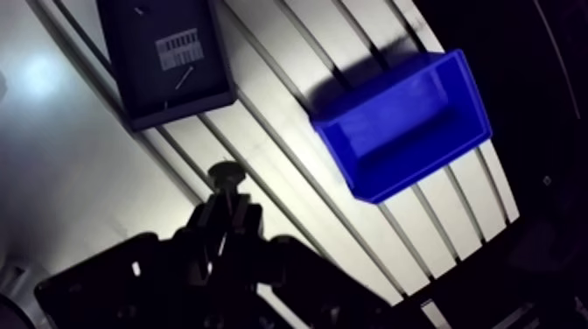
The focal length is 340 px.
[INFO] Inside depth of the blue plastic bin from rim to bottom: 2.8 inches
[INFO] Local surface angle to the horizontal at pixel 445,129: 82 deg
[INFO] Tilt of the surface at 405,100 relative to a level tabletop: 1 deg
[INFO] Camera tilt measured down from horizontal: 71 deg
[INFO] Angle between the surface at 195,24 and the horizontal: 1 deg
